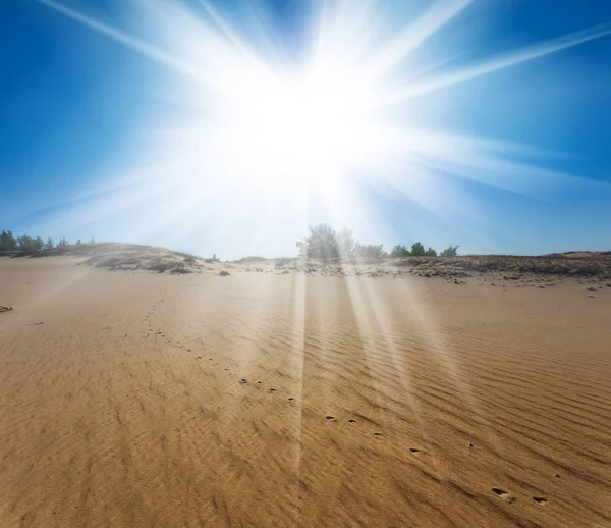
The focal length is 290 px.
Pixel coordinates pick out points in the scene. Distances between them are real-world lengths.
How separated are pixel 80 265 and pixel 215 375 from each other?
27.4 m

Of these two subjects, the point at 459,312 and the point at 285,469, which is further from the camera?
the point at 459,312

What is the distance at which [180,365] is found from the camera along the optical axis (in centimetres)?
564

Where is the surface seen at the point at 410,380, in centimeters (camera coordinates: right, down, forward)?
(170, 188, 475)

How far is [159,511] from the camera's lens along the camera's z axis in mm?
2451

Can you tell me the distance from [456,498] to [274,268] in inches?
976

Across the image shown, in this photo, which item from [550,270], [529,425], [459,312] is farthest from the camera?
[550,270]

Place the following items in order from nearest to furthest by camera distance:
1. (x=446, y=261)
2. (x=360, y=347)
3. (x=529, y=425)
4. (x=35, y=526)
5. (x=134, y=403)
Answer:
(x=35, y=526) < (x=529, y=425) < (x=134, y=403) < (x=360, y=347) < (x=446, y=261)

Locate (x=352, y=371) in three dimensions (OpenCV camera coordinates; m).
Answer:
(0.83, 1.89, 5.18)

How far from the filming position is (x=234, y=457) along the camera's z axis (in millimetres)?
3055

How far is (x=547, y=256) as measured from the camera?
75.1ft

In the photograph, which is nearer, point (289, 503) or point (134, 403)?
point (289, 503)

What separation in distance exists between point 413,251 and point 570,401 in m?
28.9

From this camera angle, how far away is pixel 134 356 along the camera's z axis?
621 cm

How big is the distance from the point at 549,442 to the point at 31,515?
4.96 meters

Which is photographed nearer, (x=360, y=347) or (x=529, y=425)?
(x=529, y=425)

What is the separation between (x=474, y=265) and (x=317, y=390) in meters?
19.2

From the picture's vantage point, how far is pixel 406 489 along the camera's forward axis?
2586mm

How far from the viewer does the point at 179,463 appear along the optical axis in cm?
298

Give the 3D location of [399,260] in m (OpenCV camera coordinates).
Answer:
(7.86, -0.30, 24.59)

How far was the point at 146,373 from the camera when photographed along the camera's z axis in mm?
5285

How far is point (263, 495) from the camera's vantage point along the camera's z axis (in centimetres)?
257

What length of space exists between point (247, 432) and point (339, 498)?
1.37m
